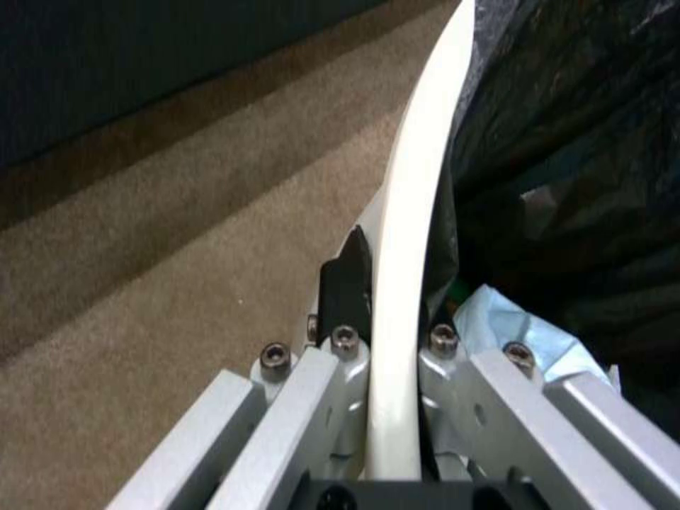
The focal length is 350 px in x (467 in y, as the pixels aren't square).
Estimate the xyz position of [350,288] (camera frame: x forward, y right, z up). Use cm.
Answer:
(10.8, 0.4, -0.8)

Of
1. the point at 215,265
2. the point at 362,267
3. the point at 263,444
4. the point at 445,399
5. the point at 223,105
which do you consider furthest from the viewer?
the point at 223,105

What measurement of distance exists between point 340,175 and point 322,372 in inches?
18.48

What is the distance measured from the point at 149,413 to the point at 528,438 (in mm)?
399

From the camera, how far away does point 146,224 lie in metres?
0.451

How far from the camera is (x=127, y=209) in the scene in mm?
455

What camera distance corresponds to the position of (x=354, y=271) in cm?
11.2

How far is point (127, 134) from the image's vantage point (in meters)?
0.500

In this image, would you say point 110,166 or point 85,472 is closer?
point 85,472

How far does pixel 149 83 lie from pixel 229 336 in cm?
22.5

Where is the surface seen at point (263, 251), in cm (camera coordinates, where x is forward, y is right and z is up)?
(46.5, -10.2, 0.3)

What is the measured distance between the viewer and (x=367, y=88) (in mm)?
617

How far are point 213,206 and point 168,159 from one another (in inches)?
3.52

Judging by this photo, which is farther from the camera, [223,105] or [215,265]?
[223,105]

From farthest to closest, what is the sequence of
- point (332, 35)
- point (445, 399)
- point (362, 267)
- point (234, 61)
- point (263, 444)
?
point (332, 35) > point (234, 61) > point (362, 267) > point (445, 399) > point (263, 444)

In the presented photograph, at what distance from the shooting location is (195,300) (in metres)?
0.424

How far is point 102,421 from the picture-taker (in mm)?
357

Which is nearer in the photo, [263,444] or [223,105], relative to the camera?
[263,444]

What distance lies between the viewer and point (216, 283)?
17.19 inches

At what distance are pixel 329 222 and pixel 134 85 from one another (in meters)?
0.280

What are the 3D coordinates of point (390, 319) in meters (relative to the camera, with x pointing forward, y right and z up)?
(0.091, 0.013, -0.013)

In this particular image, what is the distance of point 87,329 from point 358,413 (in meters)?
0.417

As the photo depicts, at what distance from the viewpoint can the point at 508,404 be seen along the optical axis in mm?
67
